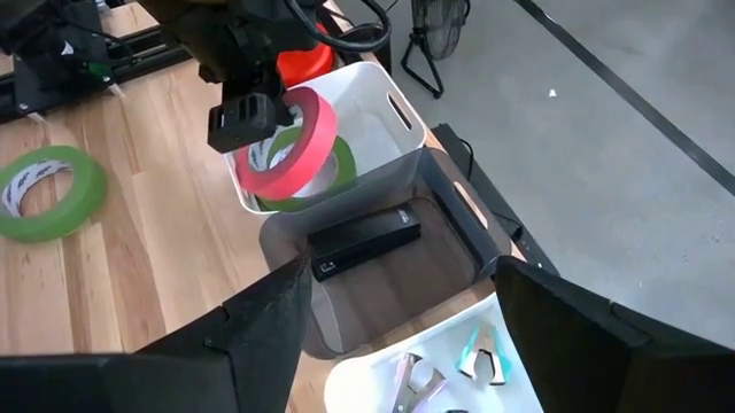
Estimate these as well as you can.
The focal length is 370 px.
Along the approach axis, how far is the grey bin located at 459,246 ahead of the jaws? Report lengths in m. 0.266 m forward.
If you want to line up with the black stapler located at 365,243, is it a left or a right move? I'd say left.
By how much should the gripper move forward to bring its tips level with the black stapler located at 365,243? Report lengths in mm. I'd say 234 mm.
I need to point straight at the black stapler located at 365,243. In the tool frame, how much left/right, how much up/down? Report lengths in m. Move 0.019 m to the left and 0.107 m down.
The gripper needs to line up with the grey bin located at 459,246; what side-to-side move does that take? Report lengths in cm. Looks like 8.2 cm to the right.
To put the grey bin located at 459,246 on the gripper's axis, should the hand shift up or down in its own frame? In the tool frame, pointing straight at the grey bin located at 459,246 requires the gripper to move down.
